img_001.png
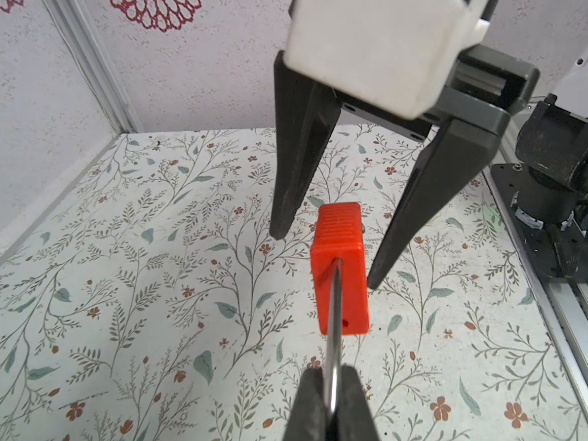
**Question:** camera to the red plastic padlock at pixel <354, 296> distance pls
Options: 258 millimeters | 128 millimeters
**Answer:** 128 millimeters

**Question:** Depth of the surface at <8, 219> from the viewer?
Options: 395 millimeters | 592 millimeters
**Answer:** 592 millimeters

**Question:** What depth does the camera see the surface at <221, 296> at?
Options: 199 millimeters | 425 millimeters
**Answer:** 425 millimeters

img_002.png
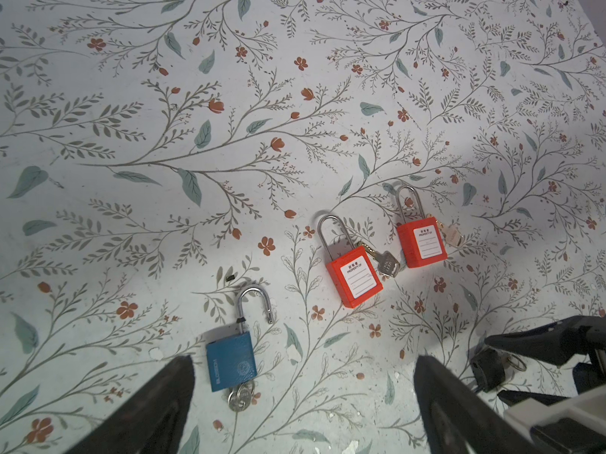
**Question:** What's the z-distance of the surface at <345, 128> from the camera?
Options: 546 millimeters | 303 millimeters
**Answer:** 303 millimeters

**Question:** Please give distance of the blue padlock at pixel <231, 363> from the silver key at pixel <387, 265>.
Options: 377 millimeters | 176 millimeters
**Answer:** 176 millimeters

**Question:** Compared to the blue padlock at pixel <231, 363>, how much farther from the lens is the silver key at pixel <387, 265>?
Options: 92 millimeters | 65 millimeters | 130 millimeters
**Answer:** 65 millimeters

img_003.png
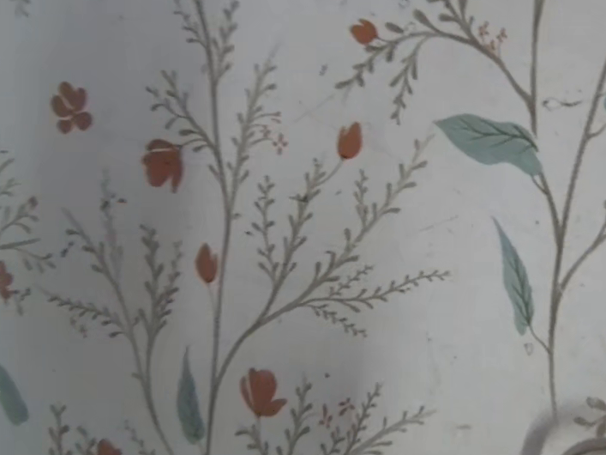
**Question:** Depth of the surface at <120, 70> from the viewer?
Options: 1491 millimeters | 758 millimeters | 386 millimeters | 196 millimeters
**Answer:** 196 millimeters

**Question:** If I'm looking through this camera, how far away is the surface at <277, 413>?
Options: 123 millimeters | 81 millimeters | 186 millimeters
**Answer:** 186 millimeters

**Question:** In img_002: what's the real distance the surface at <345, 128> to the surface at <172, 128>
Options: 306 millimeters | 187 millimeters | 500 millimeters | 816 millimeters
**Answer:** 187 millimeters

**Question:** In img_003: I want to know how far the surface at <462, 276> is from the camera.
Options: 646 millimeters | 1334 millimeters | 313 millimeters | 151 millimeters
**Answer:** 151 millimeters

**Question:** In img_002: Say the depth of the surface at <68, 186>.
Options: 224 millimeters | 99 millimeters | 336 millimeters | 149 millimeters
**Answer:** 224 millimeters

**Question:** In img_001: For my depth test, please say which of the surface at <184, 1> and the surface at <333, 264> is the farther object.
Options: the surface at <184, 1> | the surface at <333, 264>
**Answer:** the surface at <184, 1>

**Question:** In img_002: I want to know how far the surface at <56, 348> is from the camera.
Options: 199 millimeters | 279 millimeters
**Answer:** 199 millimeters

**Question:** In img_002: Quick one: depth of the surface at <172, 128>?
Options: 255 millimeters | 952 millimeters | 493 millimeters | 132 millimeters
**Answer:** 255 millimeters

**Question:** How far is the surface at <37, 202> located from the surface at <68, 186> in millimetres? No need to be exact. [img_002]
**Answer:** 25 millimeters.

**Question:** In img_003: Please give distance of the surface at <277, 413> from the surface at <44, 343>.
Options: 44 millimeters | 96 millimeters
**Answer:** 96 millimeters

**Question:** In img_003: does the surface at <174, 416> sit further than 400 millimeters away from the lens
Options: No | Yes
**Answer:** No

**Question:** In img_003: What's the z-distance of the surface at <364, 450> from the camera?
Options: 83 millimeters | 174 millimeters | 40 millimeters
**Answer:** 174 millimeters

